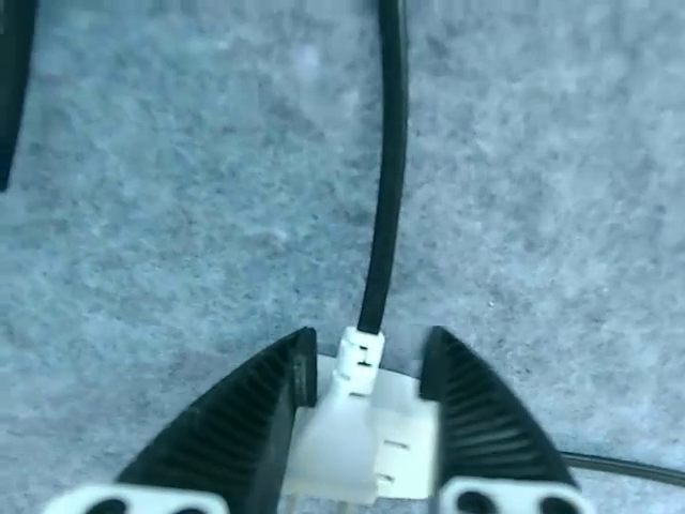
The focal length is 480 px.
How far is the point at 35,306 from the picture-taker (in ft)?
0.406

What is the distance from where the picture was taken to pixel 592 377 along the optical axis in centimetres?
13.8

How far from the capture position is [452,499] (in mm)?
76

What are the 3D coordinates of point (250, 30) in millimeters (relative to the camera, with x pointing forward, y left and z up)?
(96, 21, 45)

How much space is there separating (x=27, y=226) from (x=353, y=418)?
3.48 inches

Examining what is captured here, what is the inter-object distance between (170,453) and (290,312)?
4.8cm

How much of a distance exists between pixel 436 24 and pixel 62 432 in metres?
0.149

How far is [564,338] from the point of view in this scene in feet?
0.433

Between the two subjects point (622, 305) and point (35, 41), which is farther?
point (622, 305)

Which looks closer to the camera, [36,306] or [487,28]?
[487,28]

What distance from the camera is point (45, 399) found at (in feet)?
0.451

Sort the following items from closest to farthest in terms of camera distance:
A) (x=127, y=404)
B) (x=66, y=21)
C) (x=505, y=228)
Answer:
(x=66, y=21) → (x=505, y=228) → (x=127, y=404)

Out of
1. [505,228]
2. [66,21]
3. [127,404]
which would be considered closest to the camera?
[66,21]

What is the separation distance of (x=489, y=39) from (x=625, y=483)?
14.5 cm

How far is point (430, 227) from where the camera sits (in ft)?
0.382

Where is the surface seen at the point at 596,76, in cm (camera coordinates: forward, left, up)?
(10.1, -5.1, 3.8)

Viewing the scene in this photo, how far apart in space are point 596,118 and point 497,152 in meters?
0.022

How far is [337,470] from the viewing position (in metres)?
0.109

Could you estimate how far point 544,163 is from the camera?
0.359ft

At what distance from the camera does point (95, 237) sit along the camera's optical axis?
115 mm

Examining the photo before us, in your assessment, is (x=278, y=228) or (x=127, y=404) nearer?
(x=278, y=228)

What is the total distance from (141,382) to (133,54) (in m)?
0.086

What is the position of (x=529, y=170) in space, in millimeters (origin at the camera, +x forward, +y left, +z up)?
(110, -40, 20)
